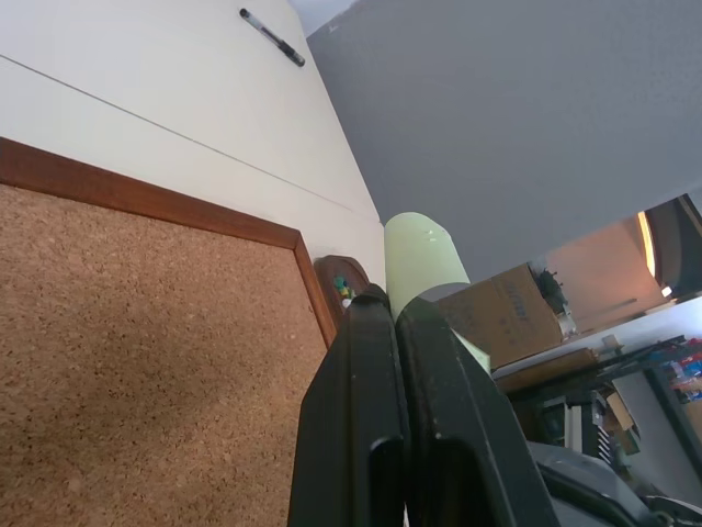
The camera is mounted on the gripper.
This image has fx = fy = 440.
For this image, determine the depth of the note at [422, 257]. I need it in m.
0.099 m
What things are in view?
A framed cork board, a pen, a pale green piece of paper, a brown dish with small colorful items, and a cardboard box are in view.
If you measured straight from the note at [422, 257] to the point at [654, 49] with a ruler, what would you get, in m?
0.814 m
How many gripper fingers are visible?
Two
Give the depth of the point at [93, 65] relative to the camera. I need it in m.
0.227 m
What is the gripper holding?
Paper
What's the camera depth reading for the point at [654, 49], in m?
0.677 m
